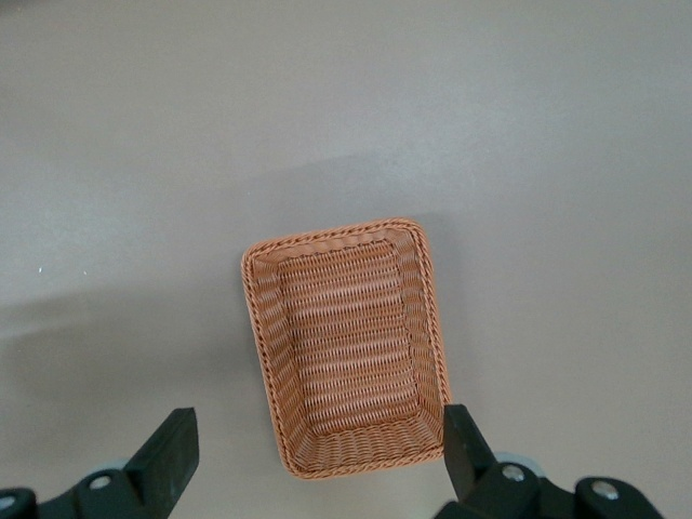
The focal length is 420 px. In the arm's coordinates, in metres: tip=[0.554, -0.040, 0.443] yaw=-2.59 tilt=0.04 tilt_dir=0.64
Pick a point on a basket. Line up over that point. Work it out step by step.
Basket: at (342, 305)
Where the gripper would land: (349, 266)
Error right in the image ≈ -0.011 m
Error up in the image ≈ -0.056 m
Image right, in the arm's axes = (cos(yaw), sin(yaw)) = (cos(-2.59), sin(-2.59)) = (-0.852, -0.524)
Image up, in the arm's axes = (-sin(yaw), cos(yaw)) = (0.524, -0.852)
Move = error right × image right + error up × image up = -0.011 × (-0.852, -0.524) + (-0.056) × (0.524, -0.852) = (-0.020, 0.053) m
Target = tip + move = (0.554, -0.040) + (-0.020, 0.053) = (0.534, 0.013) m
Length of the move = √((-0.020)² + 0.053²) = 0.057 m
Lined up before moving (within 0.02 m)? 0.057 ≥ 0.02, so no
